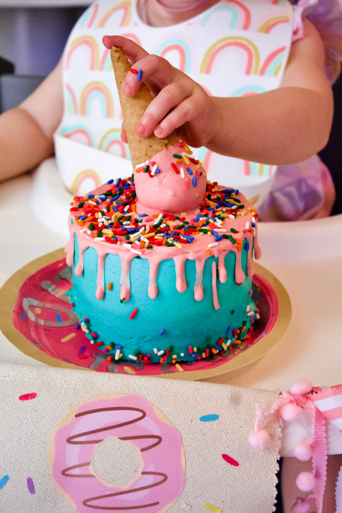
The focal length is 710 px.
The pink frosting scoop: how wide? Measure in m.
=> 0.043 metres.
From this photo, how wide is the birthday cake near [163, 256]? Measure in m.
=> 0.114 metres.
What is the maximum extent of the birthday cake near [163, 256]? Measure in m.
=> 0.191 metres.
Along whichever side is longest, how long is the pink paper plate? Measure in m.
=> 0.174 metres.
